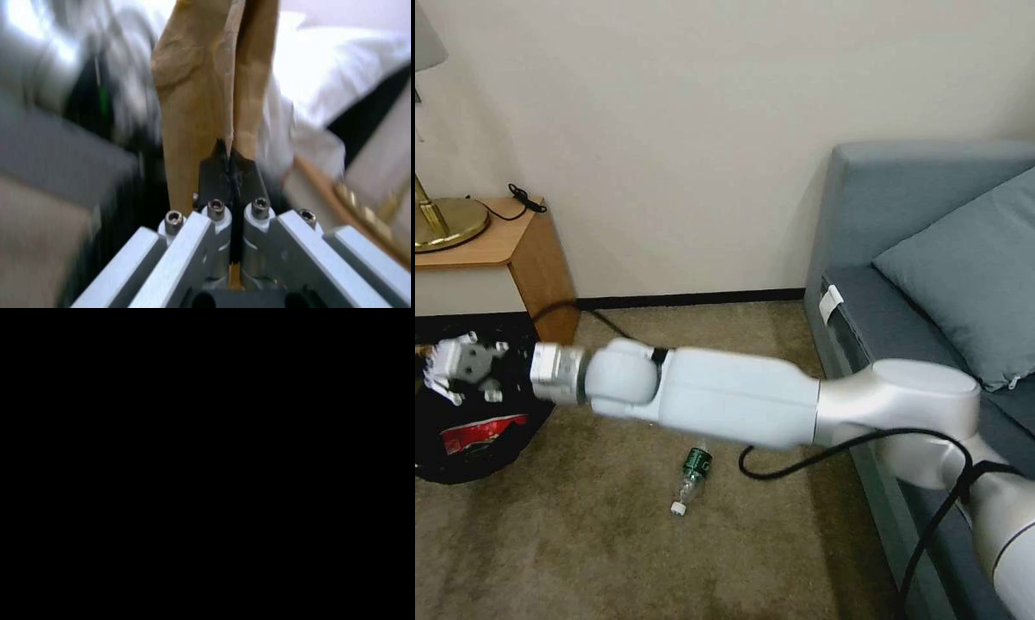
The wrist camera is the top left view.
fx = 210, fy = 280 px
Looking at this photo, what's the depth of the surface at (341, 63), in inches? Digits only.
30.1
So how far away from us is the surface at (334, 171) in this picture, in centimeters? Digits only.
80.5
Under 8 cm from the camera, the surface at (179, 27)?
no
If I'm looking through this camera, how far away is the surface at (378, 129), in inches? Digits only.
28.7
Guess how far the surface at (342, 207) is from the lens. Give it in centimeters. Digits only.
44.8
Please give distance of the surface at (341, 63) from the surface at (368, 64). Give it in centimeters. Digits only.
9.9
